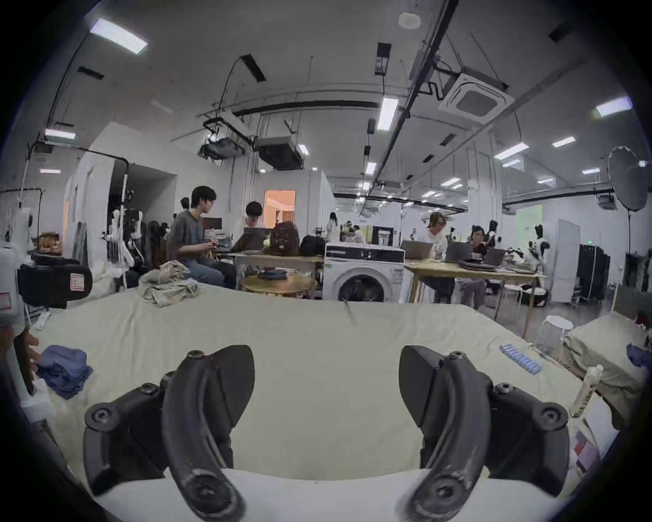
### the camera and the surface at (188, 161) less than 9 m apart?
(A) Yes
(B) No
(A) Yes

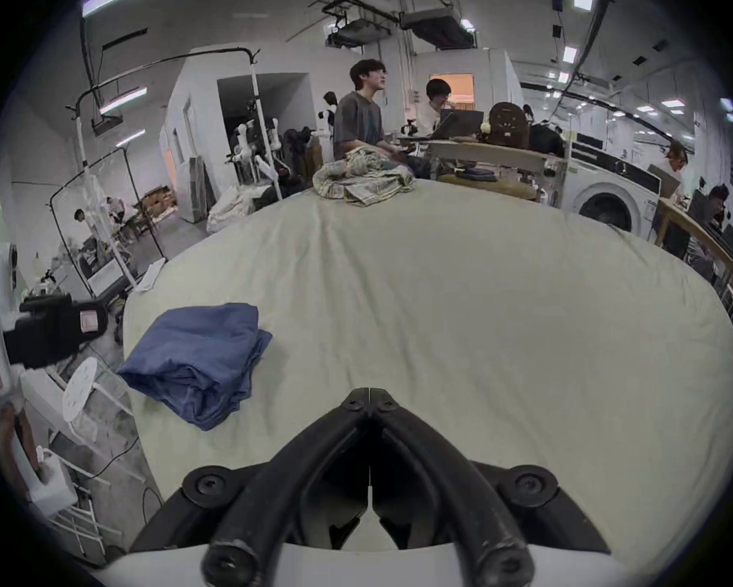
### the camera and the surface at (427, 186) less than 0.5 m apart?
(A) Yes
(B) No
(B) No

